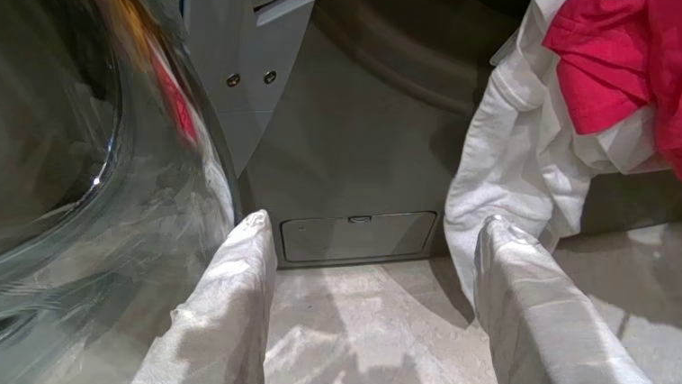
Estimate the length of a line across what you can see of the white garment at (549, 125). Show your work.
Actual size: about 9.6 cm
Edges: (477, 110), (652, 148)
Size in the image = sqrt((652 - 477)^2 + (148 - 110)^2) = 179 px
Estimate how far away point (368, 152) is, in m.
0.447
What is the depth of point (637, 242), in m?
0.758
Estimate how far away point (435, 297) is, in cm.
73.0
